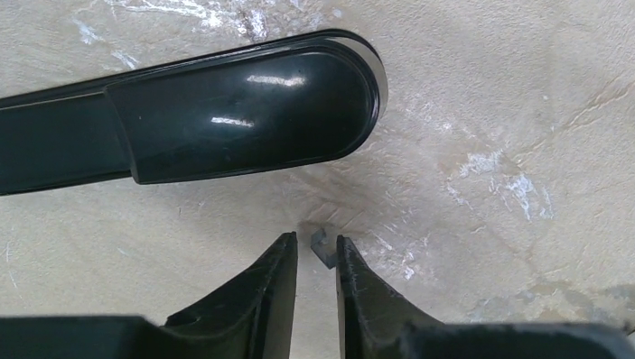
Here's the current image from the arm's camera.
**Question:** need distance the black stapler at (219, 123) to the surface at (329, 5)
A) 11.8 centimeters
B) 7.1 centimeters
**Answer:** B) 7.1 centimeters

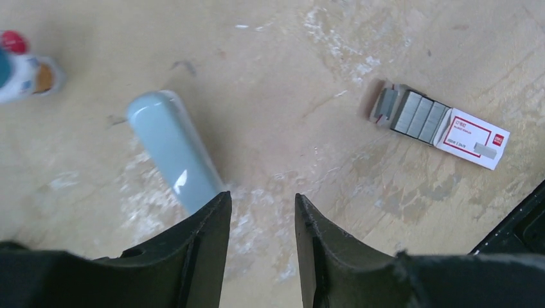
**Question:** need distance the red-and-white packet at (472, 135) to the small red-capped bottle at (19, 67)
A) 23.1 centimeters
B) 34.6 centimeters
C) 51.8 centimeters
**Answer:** B) 34.6 centimeters

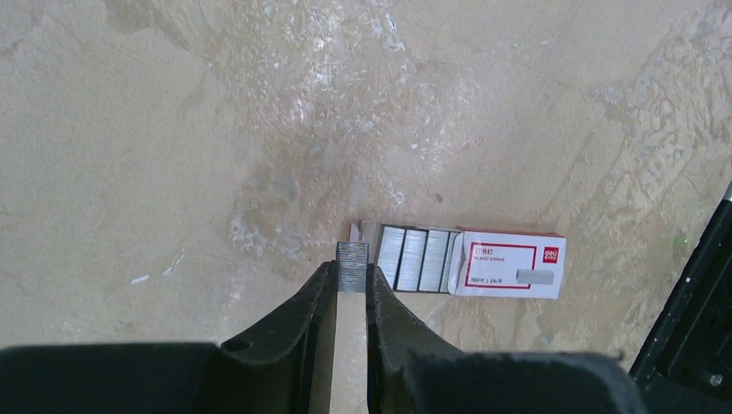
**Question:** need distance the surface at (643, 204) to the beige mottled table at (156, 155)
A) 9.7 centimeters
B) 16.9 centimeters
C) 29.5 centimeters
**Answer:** C) 29.5 centimeters

